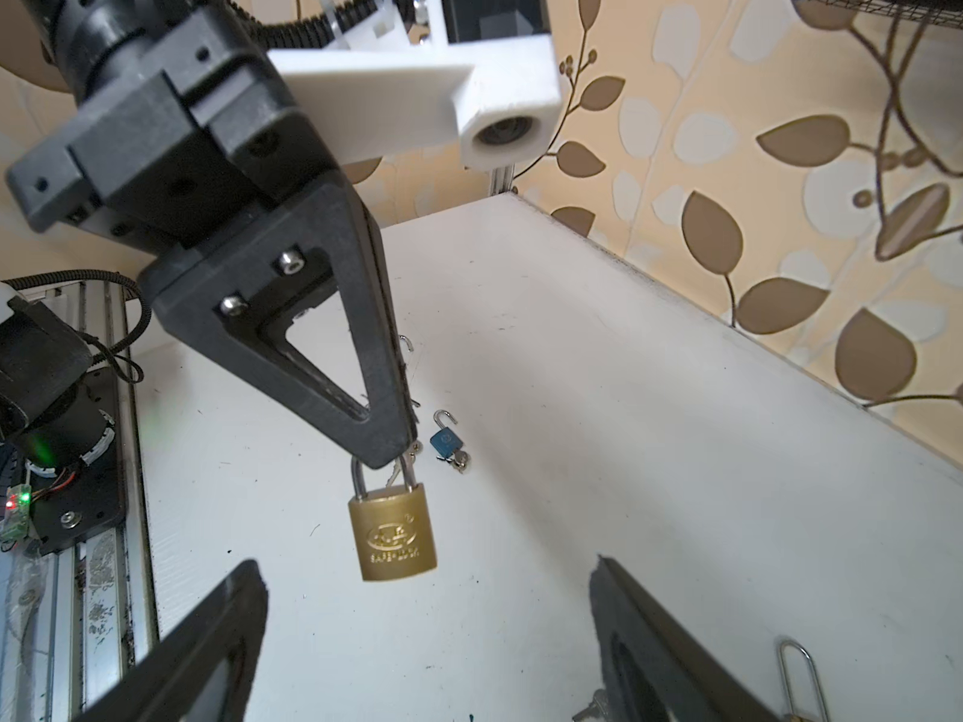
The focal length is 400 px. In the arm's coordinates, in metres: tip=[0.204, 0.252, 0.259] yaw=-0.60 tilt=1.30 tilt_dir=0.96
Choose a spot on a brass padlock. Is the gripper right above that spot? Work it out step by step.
Brass padlock: at (392, 536)
Going straight down, the gripper lands: below the picture
Error right in the picture ≈ -0.010 m
Error up in the picture ≈ 0.021 m
Picture right, in the arm's axes = (cos(yaw), sin(yaw)) = (cos(-0.60), sin(-0.60)) = (0.825, -0.565)
Picture up, in the arm's axes = (-sin(yaw), cos(yaw)) = (0.565, 0.825)
Move = error right × picture right + error up × picture up = -0.010 × (0.825, -0.565) + 0.021 × (0.565, 0.825) = (0.004, 0.023) m
Target = tip + move = (0.204, 0.252) + (0.004, 0.023) = (0.208, 0.275) m
Length of the move = √(0.004² + 0.023²) = 0.023 m
Lined up (within 0.02 m)? 0.023 ≥ 0.02, so no
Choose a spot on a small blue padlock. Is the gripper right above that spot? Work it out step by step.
Small blue padlock: at (445, 441)
Going straight down, the gripper lands: below the picture
Error right in the picture ≈ 0.029 m
Error up in the picture ≈ 0.209 m
Picture right, in the arm's axes = (cos(yaw), sin(yaw)) = (cos(-0.60), sin(-0.60)) = (0.825, -0.565)
Picture up, in the arm's axes = (-sin(yaw), cos(yaw)) = (0.565, 0.825)
Move = error right × picture right + error up × picture up = 0.029 × (0.825, -0.565) + 0.209 × (0.565, 0.825) = (0.142, 0.156) m
Target = tip + move = (0.204, 0.252) + (0.142, 0.156) = (0.346, 0.408) m
Length of the move = √(0.142² + 0.156²) = 0.211 m
Lined up (within 0.02 m)? 0.211 ≥ 0.02, so no
